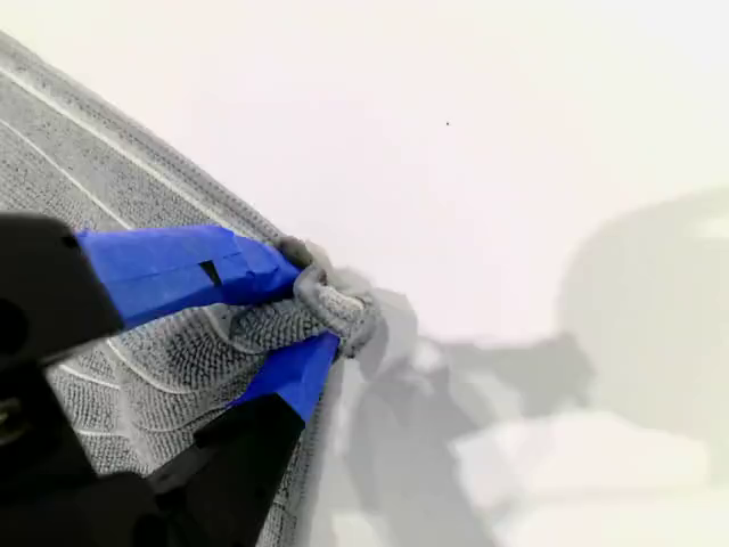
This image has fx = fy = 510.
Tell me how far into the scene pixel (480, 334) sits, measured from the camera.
The depth is 136 mm.

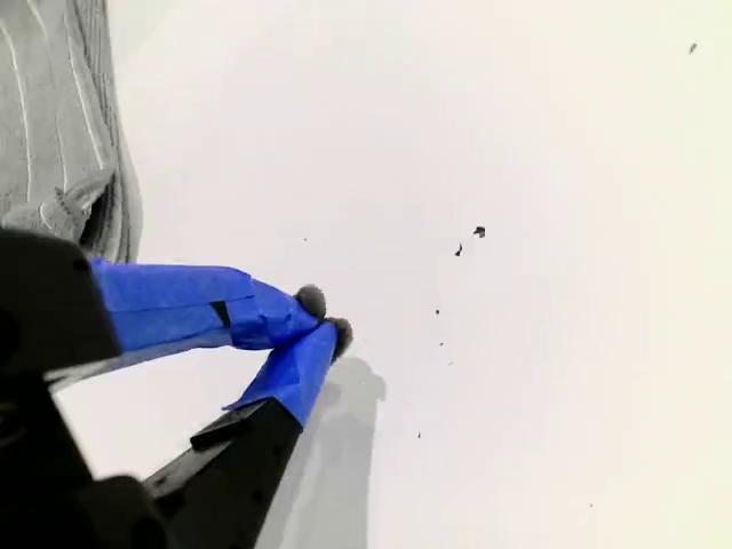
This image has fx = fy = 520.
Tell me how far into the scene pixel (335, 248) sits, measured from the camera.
The depth is 176 mm.

